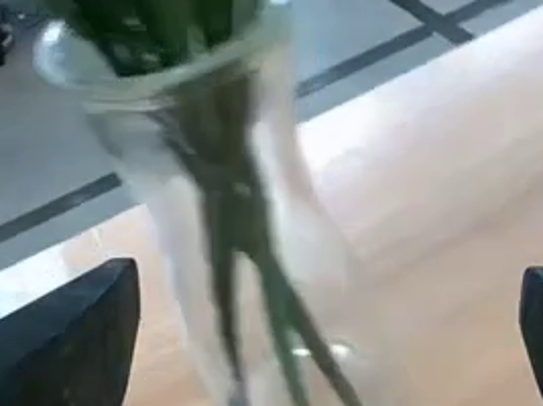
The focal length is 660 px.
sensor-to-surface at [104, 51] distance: 10.8 cm
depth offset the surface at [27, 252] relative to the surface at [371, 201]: 148.7 cm
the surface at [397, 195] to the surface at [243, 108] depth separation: 14.7 cm
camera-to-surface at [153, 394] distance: 22.4 cm
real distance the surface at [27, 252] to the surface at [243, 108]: 176.2 cm
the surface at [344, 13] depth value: 219.3 cm
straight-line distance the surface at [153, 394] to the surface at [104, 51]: 14.8 cm
